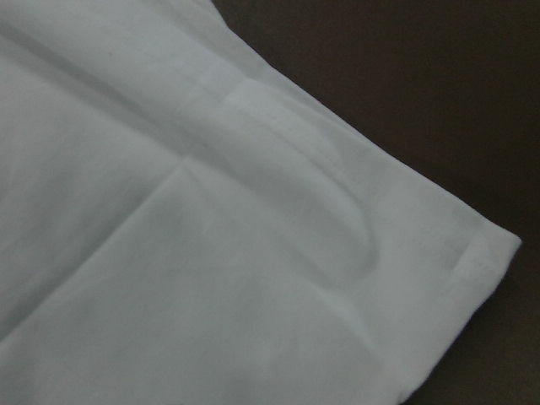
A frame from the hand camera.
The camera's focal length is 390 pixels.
Say whether point (204, 182) is located less than 80 millimeters from the camera that shot this.

no

Check whether the distance from the camera to point (196, 140) is below 300 millimeters.

yes

how far away is point (458, 71) from the camera in this shot
Reply in plain English.

170 millimeters, roughly.

What is the distance between point (356, 56) and point (34, 88), measured point to point? Reply in plain English.

Roughly 139 millimeters.

Looking at this photo, what's the depth of point (356, 56)? Reply in plain English.

The depth is 171 millimeters.

